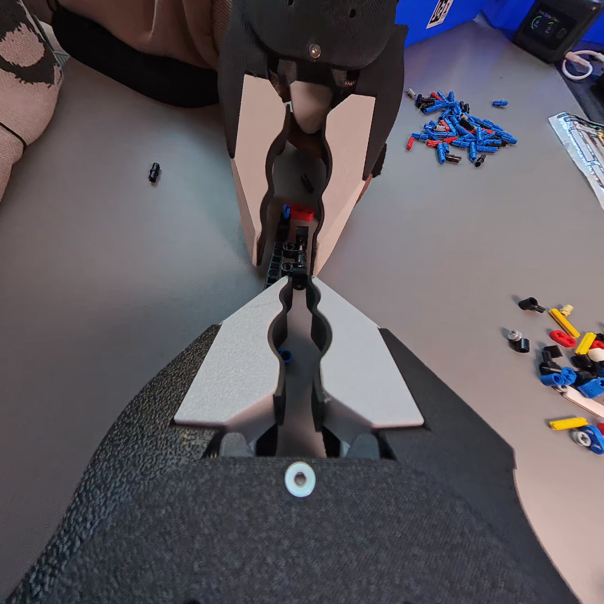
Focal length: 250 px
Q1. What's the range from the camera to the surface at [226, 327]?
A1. about 9.4 cm

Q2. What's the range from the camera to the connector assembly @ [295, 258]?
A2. about 15.7 cm

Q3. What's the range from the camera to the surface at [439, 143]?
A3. about 25.0 cm

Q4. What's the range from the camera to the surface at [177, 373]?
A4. about 7.6 cm

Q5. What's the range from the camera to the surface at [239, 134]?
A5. about 14.0 cm

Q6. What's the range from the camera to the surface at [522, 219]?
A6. about 22.8 cm

